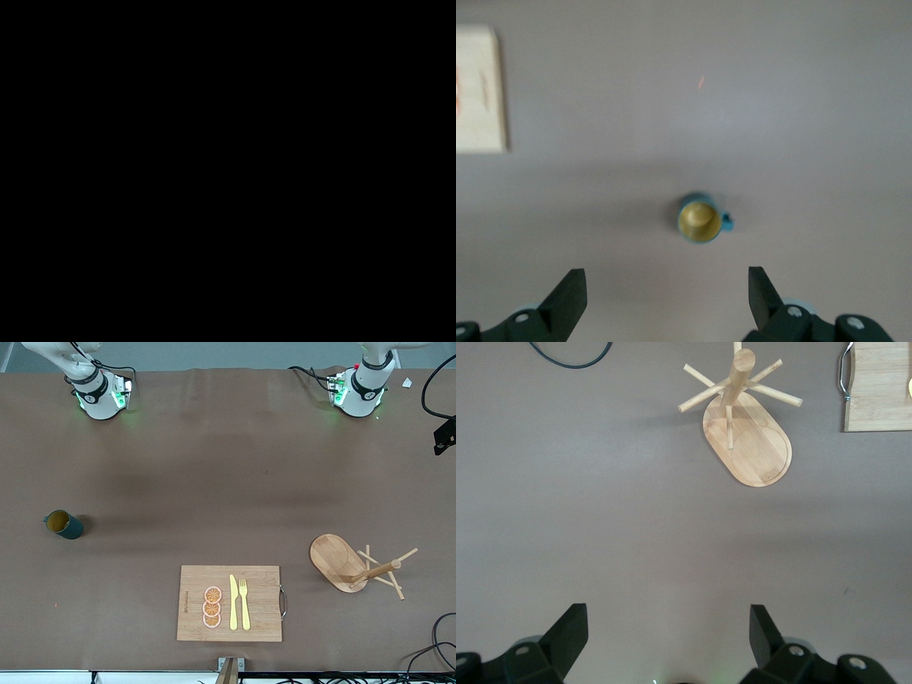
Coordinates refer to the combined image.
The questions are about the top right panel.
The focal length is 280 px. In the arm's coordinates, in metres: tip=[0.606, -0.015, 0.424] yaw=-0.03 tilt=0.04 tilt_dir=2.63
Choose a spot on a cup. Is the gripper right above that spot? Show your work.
Cup: at (700, 220)
Going straight down, the gripper lands at: (686, 181)
Offset right in the picture ~ 0.030 m
Offset up in the picture ~ -0.085 m
Picture right, in the arm's axes = (cos(yaw), sin(yaw)) = (cos(-0.03), sin(-0.03)) = (1.000, -0.030)
Picture up, in the arm's axes = (-sin(yaw), cos(yaw)) = (0.030, 1.000)
Move = offset right * picture right + offset up * picture up = 0.030 * (1.000, -0.030) + (-0.085) * (0.030, 1.000) = (0.027, -0.086) m
Goal = tip + move = (0.606, -0.015) + (0.027, -0.086) = (0.633, -0.101) m
Length of the move = sqrt(0.027**2 + (-0.086)**2) = 0.090 m
Lined up (within 0.02 m)? 0.090 >= 0.02, so no
